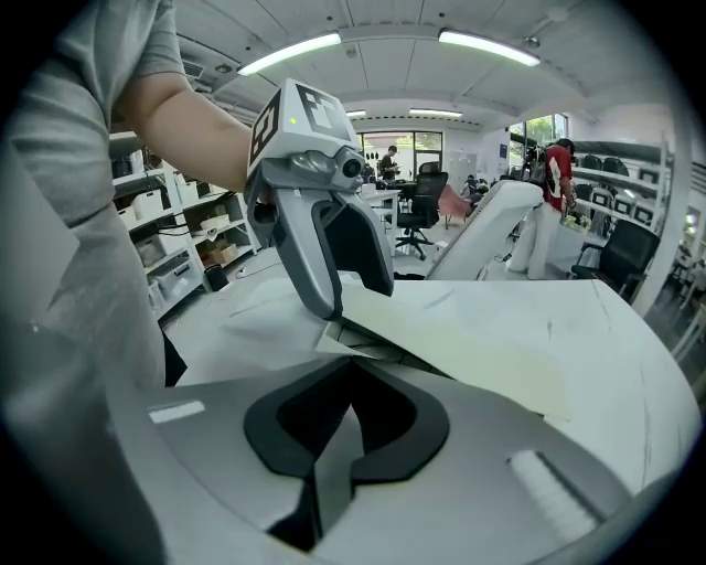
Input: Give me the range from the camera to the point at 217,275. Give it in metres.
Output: 1.64
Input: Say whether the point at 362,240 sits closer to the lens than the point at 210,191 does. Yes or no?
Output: yes
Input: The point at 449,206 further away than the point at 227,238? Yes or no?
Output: yes
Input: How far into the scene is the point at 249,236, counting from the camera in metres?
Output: 2.34
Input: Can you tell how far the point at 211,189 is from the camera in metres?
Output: 1.59
